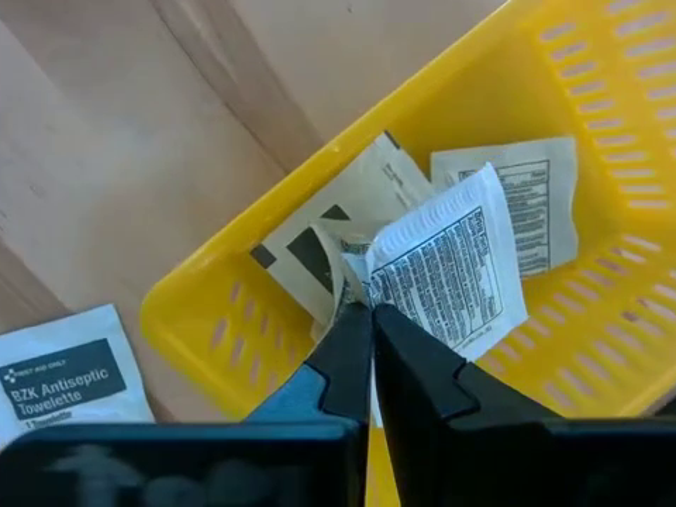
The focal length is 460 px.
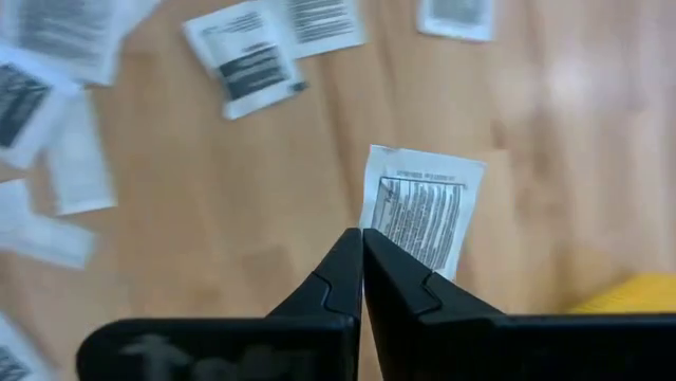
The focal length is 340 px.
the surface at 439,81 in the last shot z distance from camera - 9 inches
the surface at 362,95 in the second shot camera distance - 9 inches
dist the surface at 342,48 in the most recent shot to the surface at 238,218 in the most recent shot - 5 inches
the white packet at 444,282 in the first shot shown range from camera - 5 inches
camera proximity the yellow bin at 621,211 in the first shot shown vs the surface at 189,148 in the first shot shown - The surface at 189,148 in the first shot shown
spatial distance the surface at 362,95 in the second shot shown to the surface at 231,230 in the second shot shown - 5 inches
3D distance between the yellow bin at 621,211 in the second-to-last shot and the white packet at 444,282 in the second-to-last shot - 4 inches
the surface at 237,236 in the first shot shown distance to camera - 4 inches
